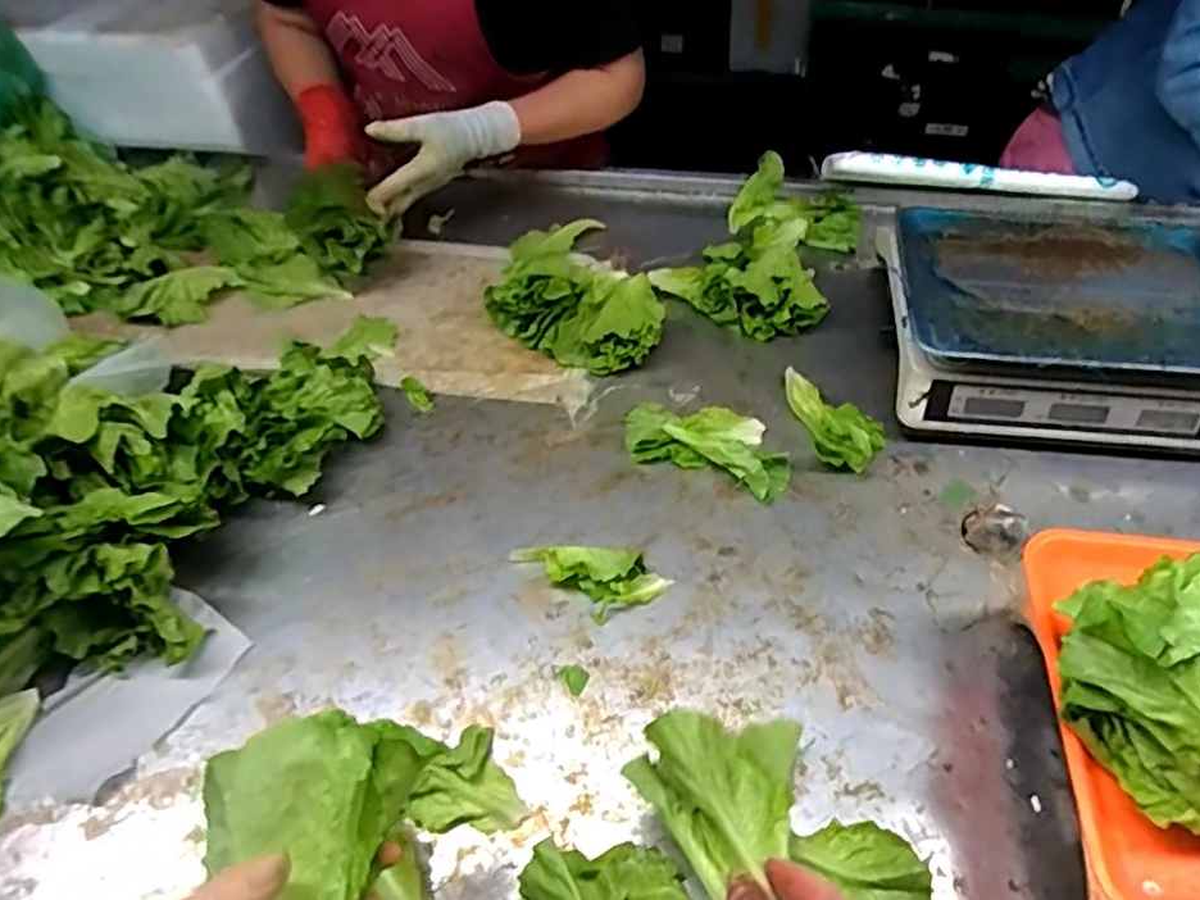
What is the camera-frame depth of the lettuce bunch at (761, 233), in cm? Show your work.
Edge pixels: (780, 155), (687, 302)
Actual span across the view ≈ 20.5 cm
Span in pixels = √((780 − 687)² + (302 − 155)²) = 174 px
Focal length ≈ 770 px
Distance from the camera = focal length × actual span ÷ span in pixels = 770 × 20.5 ÷ 174 = 90.7 cm
